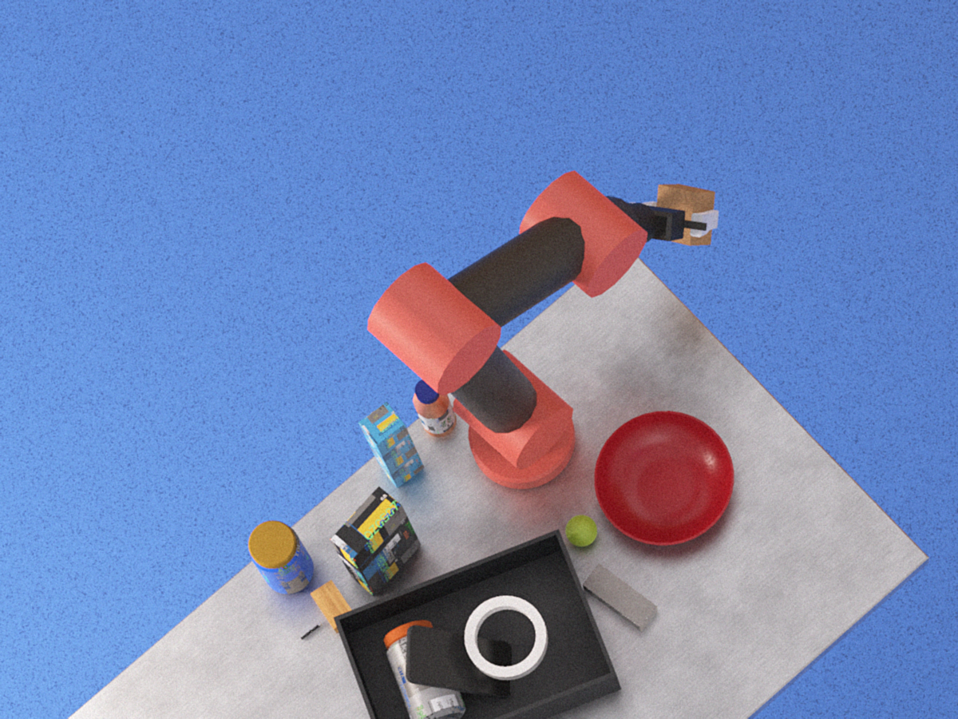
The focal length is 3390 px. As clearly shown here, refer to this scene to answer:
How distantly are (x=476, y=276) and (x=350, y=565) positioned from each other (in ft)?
1.76

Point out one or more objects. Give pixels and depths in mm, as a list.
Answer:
- jar (280, 557): 4176 mm
- block (619, 597): 4218 mm

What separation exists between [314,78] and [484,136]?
29.2 cm

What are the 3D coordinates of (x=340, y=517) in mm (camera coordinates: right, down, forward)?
(-176, 201, 4320)

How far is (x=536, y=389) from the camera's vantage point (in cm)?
417.1

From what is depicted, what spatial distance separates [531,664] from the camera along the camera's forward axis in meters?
4.15

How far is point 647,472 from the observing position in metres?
4.29

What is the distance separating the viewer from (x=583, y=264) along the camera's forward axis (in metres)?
3.91

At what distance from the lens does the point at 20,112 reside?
5.40 metres

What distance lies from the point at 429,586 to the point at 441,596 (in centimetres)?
5.9

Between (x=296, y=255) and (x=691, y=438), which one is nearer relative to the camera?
(x=691, y=438)

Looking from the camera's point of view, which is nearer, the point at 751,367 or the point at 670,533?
the point at 670,533

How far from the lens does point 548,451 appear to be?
4279 millimetres

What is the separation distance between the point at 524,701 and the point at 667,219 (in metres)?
0.63

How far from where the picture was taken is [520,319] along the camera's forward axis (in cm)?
518.9

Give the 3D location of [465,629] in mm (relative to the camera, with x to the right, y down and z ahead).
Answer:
(-16, 332, 4174)

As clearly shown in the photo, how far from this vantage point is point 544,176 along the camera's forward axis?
5.26 metres
